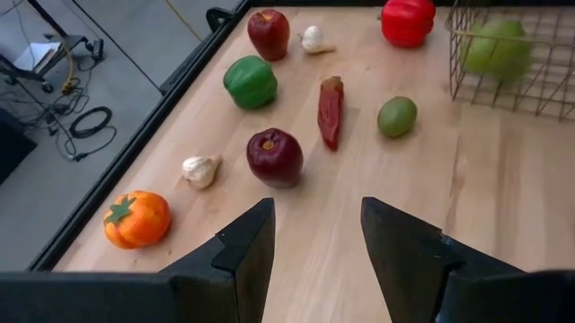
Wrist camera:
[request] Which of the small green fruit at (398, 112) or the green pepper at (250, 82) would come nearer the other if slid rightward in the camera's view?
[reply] the green pepper
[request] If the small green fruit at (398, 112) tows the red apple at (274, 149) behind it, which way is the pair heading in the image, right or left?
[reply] right
